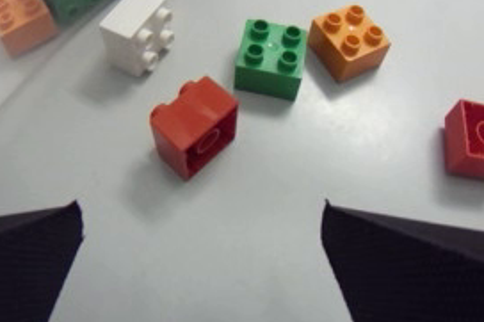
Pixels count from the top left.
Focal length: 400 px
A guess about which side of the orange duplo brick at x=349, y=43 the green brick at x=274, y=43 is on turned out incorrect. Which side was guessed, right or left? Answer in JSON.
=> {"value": "right"}
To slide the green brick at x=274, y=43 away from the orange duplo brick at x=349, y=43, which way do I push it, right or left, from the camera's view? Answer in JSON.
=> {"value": "left"}
